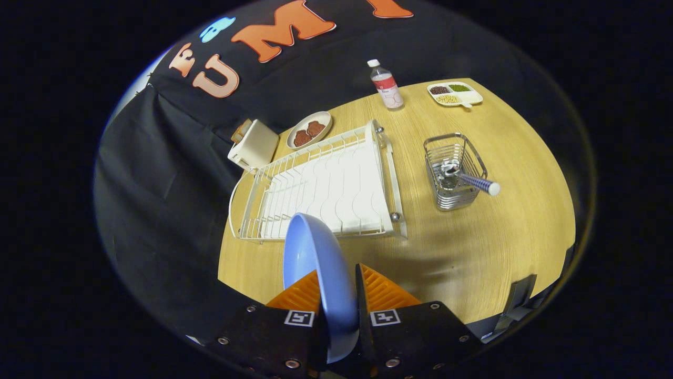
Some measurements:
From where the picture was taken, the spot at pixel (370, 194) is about 33.3 centimetres away.
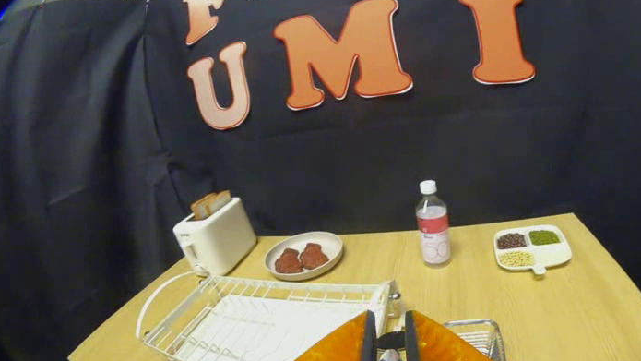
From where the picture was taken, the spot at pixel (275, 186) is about 89.9 centimetres away.
